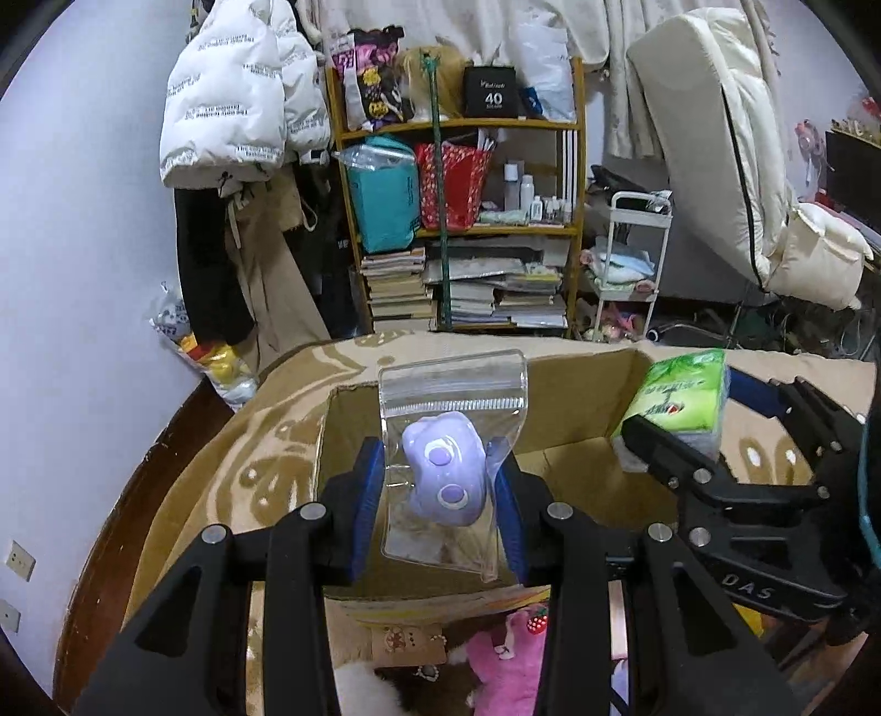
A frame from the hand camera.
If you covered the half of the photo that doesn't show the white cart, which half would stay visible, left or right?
Right.
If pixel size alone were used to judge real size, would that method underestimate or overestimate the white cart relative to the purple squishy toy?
Underestimate.
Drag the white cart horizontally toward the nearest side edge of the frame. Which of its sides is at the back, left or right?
Left.
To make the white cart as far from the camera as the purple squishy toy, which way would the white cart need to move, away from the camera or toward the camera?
Toward the camera.
